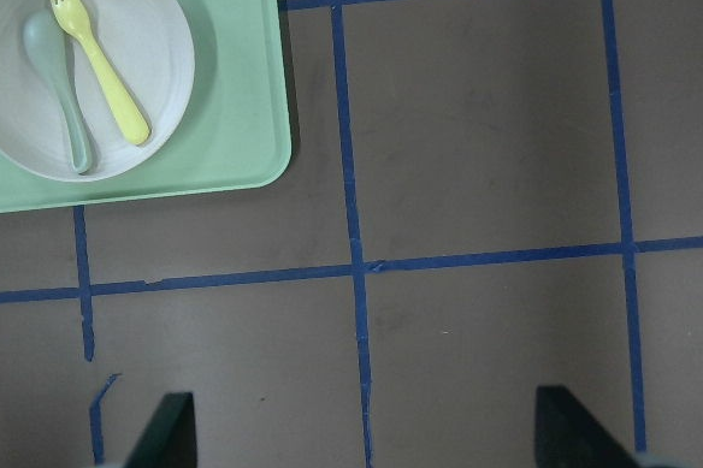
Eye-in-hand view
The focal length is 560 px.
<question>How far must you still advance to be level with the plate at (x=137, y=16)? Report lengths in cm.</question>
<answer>34.9 cm</answer>
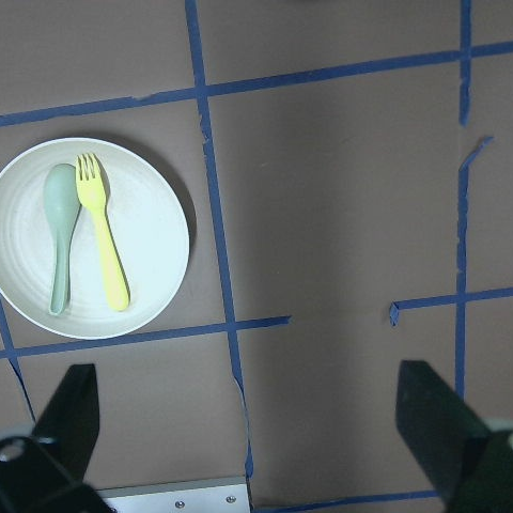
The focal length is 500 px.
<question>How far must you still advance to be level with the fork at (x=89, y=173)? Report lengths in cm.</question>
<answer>32.0 cm</answer>
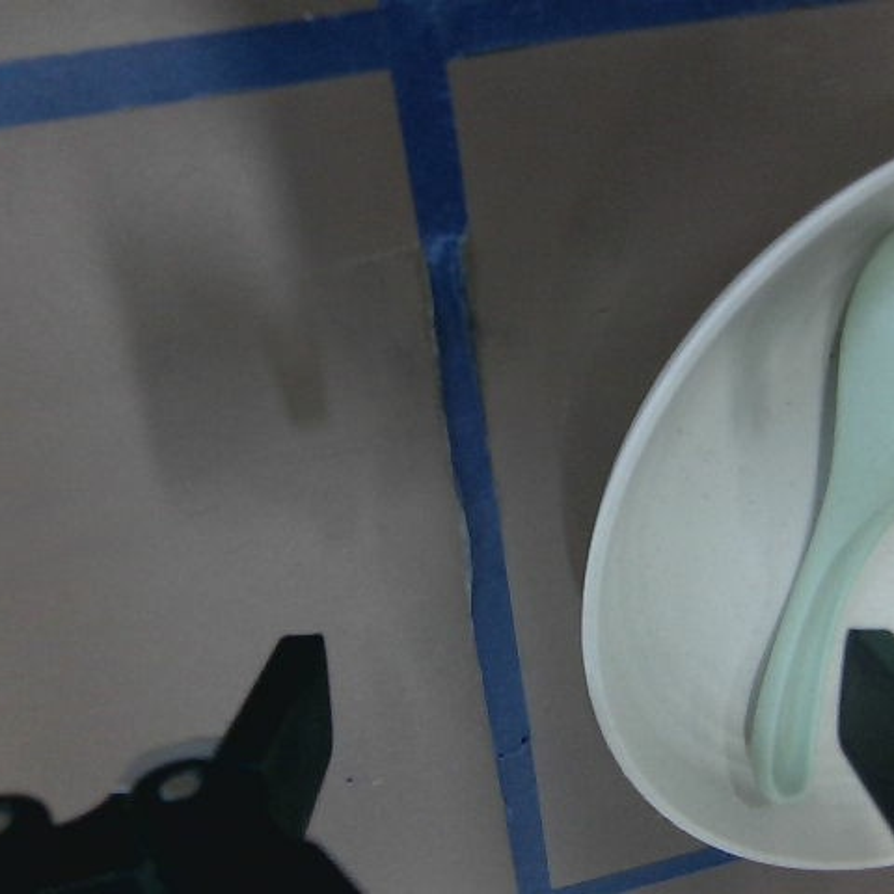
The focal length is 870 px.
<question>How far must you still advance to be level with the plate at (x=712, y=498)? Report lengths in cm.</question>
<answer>5.5 cm</answer>
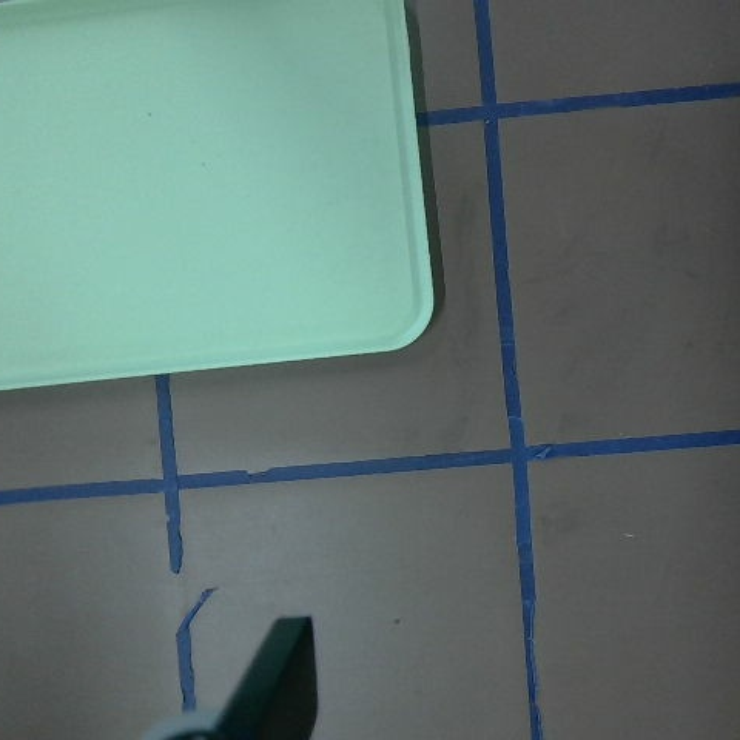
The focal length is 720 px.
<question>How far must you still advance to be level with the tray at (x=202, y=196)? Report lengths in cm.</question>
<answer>34.6 cm</answer>
